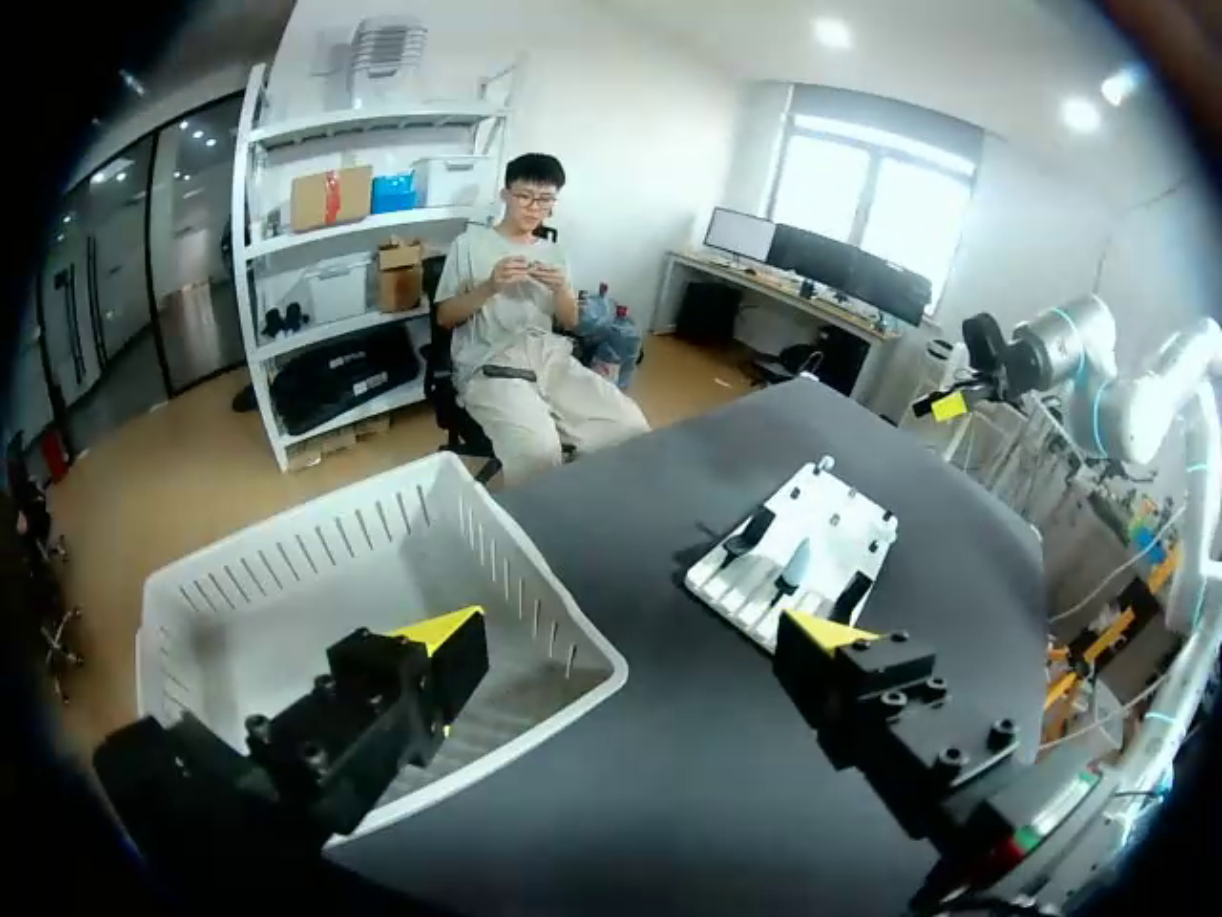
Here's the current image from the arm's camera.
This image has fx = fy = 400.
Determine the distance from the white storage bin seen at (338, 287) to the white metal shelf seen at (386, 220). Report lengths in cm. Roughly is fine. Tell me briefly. 32 centimetres
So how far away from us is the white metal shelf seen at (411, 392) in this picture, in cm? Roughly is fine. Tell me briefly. Roughly 165 centimetres.
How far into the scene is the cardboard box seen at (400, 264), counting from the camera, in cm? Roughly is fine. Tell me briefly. About 122 centimetres.
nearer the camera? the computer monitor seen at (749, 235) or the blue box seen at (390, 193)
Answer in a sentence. That would be the blue box.
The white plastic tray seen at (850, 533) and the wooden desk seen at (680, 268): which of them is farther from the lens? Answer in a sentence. The farther one is the wooden desk.
